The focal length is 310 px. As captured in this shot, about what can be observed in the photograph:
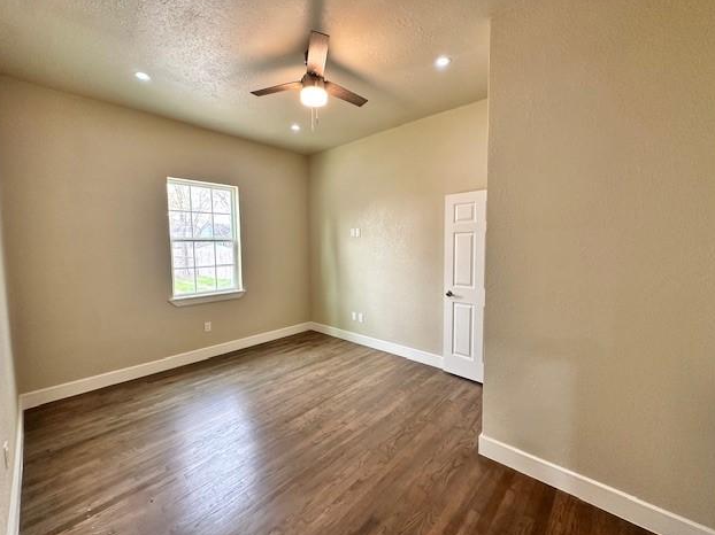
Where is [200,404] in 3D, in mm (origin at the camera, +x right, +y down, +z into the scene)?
(-1425, 1245, 2795)

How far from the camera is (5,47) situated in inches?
84.9

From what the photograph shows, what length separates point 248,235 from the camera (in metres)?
4.31

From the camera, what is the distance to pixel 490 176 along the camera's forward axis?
6.41 feet

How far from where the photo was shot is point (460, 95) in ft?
9.66

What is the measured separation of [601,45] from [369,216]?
9.47ft

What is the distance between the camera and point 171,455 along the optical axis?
6.99 ft

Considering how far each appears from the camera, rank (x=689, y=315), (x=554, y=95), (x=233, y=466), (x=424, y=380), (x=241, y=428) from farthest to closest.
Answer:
(x=424, y=380) → (x=241, y=428) → (x=233, y=466) → (x=554, y=95) → (x=689, y=315)

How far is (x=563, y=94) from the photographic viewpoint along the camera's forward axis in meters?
1.67

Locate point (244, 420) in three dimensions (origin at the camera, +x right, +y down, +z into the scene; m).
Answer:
(-0.93, 1.26, 2.54)

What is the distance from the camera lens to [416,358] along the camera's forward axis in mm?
3769

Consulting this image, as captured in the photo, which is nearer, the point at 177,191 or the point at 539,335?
the point at 539,335

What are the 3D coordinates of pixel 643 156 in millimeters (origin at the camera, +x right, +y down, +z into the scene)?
(1386, -540, 1476)

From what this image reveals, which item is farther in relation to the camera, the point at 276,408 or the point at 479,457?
the point at 276,408

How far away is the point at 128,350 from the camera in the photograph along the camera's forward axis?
3.30m

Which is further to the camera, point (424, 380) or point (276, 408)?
point (424, 380)

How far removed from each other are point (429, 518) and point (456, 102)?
11.2ft

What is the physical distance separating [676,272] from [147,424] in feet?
11.8

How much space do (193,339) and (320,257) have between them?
2122mm

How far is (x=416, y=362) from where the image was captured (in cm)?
374

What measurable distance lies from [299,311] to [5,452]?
3558mm

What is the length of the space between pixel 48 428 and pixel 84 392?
63 cm

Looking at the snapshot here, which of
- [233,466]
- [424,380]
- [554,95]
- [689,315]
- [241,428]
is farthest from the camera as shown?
[424,380]
